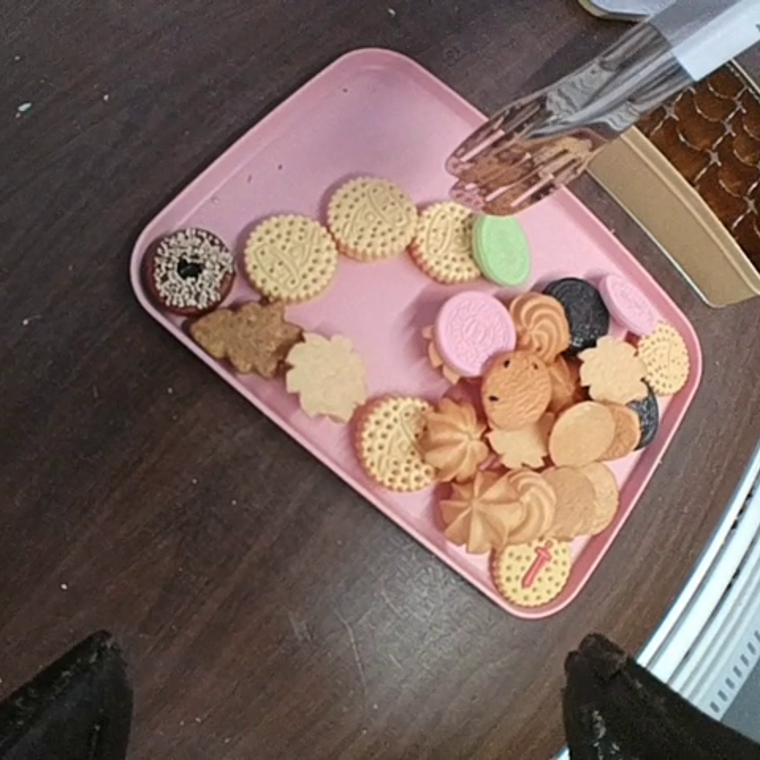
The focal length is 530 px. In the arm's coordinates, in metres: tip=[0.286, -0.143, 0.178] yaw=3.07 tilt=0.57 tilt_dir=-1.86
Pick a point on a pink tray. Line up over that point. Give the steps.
Pink tray: at (376, 114)
Where the gripper would land: (299, 545)
Offset right in the picture: about 0.038 m
Offset up in the picture: about 0.245 m
Picture right, in the arm's axes = (cos(yaw), sin(yaw)) = (cos(3.07), sin(3.07)) = (-0.997, 0.072)
Picture up, in the arm's axes = (-sin(yaw), cos(yaw)) = (-0.072, -0.997)
Move = offset right * picture right + offset up * picture up = 0.038 * (-0.997, 0.072) + 0.245 * (-0.072, -0.997) = (-0.056, -0.242) m
Target = tip + move = (0.286, -0.143) + (-0.056, -0.242) = (0.230, -0.385) m
Distance to move = sqrt((-0.056)^2 + (-0.242)^2) = 0.248 m
Lined up to begin with (within 0.02 m)? 0.248 >= 0.02, so no
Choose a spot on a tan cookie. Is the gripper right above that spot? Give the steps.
Tan cookie: at (252, 336)
Where the gripper would land: (299, 545)
Offset right in the picture: about -0.025 m
Offset up in the picture: about 0.101 m
Picture right, in the arm's axes = (cos(yaw), sin(yaw)) = (cos(3.07), sin(3.07)) = (-0.997, 0.072)
Picture up, in the arm's axes = (-sin(yaw), cos(yaw)) = (-0.072, -0.997)
Move = offset right * picture right + offset up * picture up = -0.025 * (-0.997, 0.072) + 0.101 * (-0.072, -0.997) = (0.018, -0.102) m
Target = tip + move = (0.286, -0.143) + (0.018, -0.102) = (0.304, -0.245) m
Distance to move = sqrt(0.018^2 + (-0.102)^2) = 0.104 m
Lined up (within 0.02 m)? 0.104 >= 0.02, so no
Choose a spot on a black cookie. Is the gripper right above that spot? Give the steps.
Black cookie: at (586, 309)
Where the gripper would land: (299, 545)
Offset right in the picture: about 0.161 m
Offset up in the picture: about 0.129 m
Picture right, in the arm's axes = (cos(yaw), sin(yaw)) = (cos(3.07), sin(3.07)) = (-0.997, 0.072)
Picture up, in the arm's axes = (-sin(yaw), cos(yaw)) = (-0.072, -0.997)
Move = offset right * picture right + offset up * picture up = 0.161 * (-0.997, 0.072) + 0.129 * (-0.072, -0.997) = (-0.170, -0.117) m
Target = tip + move = (0.286, -0.143) + (-0.170, -0.117) = (0.116, -0.260) m
Distance to move = sqrt((-0.170)^2 + (-0.117)^2) = 0.206 m
Lined up (within 0.02 m)? 0.206 >= 0.02, so no
